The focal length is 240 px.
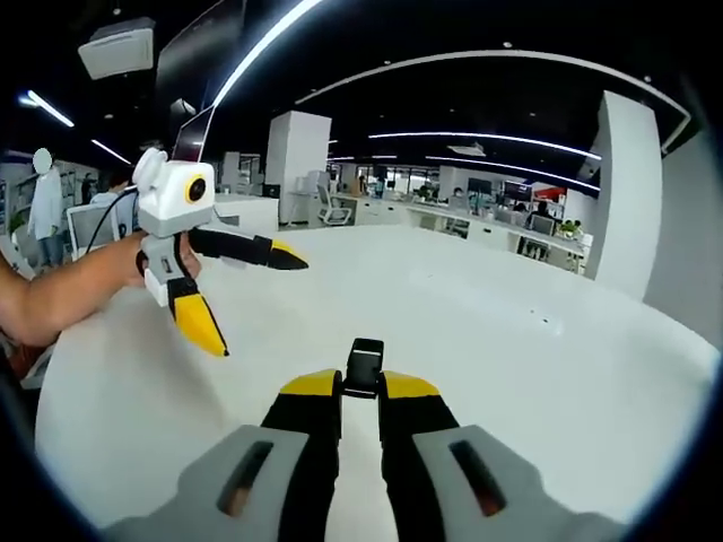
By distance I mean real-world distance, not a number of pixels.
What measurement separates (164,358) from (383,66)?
3560 millimetres

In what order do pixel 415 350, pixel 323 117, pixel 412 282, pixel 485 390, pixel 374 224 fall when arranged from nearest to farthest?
pixel 485 390, pixel 415 350, pixel 412 282, pixel 374 224, pixel 323 117

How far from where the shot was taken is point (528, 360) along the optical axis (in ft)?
0.636

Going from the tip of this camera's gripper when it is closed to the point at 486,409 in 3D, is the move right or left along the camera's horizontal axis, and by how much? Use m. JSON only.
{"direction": "right", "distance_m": 0.088}

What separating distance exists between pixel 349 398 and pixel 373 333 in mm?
92

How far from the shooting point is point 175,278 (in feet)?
0.441

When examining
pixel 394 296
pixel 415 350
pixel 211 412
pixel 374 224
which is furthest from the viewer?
pixel 374 224

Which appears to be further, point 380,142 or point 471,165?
point 380,142

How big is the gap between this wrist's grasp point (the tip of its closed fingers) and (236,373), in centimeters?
12.1

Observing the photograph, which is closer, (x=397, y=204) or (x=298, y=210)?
(x=397, y=204)

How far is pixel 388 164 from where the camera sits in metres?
4.986

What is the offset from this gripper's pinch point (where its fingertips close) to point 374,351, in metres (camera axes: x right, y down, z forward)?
(-0.003, -0.008, 0.004)

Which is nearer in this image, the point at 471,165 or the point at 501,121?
the point at 501,121

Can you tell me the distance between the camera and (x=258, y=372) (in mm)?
169

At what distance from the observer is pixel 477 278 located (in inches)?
17.29

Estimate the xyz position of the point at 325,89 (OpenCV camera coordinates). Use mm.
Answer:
(-569, -3036, 3135)

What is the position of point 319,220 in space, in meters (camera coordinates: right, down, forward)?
(-0.643, -0.774, 3.681)

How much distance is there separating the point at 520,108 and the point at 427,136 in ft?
7.412

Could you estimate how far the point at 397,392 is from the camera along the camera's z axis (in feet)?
0.279

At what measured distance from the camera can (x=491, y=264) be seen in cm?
55.5

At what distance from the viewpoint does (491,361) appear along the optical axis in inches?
7.79

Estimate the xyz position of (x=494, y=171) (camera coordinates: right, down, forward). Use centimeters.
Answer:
(300.1, -219.6, 434.9)

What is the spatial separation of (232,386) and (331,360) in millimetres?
89

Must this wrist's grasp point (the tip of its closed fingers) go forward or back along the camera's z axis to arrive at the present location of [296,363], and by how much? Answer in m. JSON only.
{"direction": "forward", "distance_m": 0.060}

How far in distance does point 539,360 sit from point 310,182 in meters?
4.281

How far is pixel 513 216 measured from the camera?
289.9cm

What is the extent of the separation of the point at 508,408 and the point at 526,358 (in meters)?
0.086
